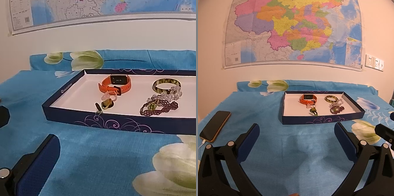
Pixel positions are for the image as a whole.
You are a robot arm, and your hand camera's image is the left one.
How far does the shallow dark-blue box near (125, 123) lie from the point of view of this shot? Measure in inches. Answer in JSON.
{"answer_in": 10.7}
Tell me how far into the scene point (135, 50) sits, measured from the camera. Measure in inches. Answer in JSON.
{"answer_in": 20.4}
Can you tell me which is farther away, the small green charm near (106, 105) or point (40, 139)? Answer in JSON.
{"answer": "small green charm near (106, 105)"}
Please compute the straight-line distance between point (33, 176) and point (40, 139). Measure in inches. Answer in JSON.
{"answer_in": 9.0}
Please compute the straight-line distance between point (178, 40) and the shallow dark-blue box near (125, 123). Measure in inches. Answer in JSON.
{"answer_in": 12.8}
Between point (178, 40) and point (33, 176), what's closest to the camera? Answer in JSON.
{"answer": "point (33, 176)"}
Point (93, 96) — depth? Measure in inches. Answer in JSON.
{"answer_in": 15.5}
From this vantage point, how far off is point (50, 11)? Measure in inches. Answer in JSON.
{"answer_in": 22.7}
